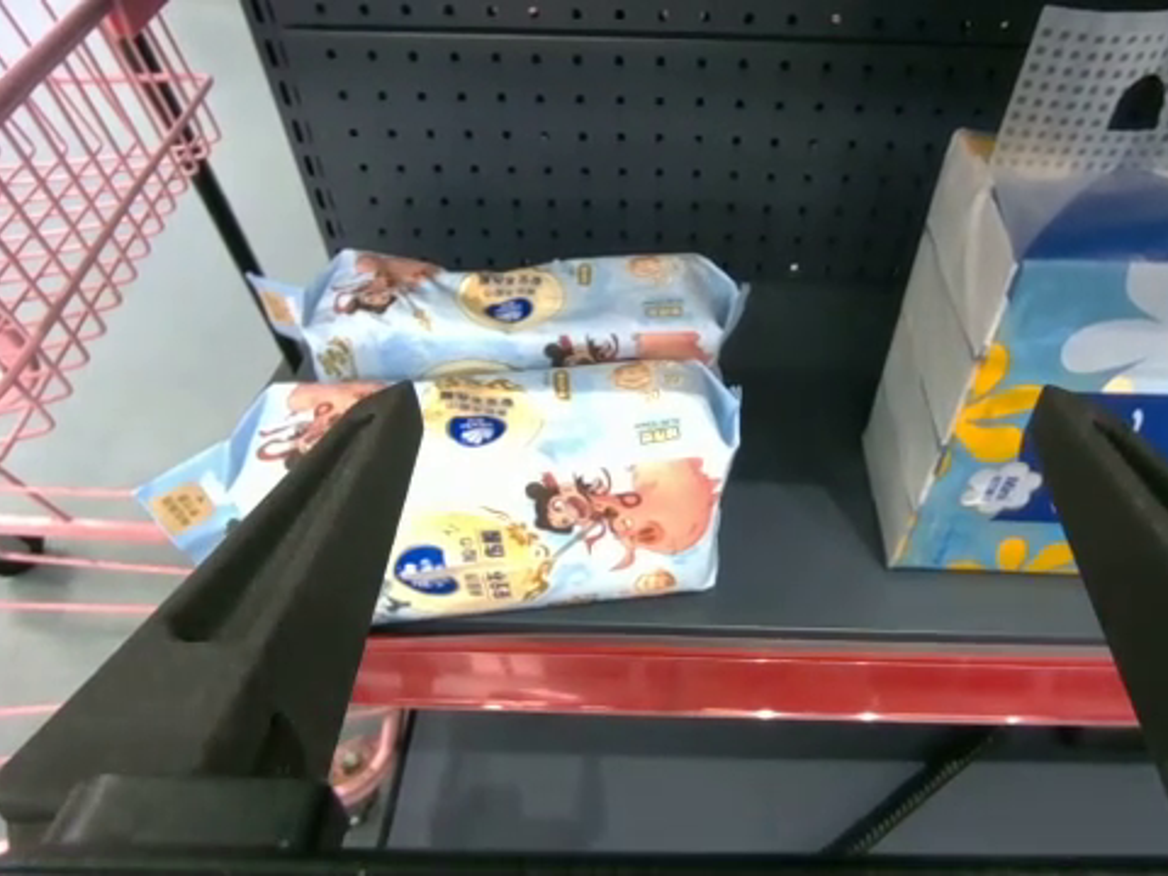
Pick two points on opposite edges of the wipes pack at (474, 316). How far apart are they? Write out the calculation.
Real span ≈ 25.5 cm
Edges: (271, 316), (736, 316)
Span in the image = 736 - 271 = 465 px
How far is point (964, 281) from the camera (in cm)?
33.4
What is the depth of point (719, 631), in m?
0.41
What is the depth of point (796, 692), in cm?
41.0
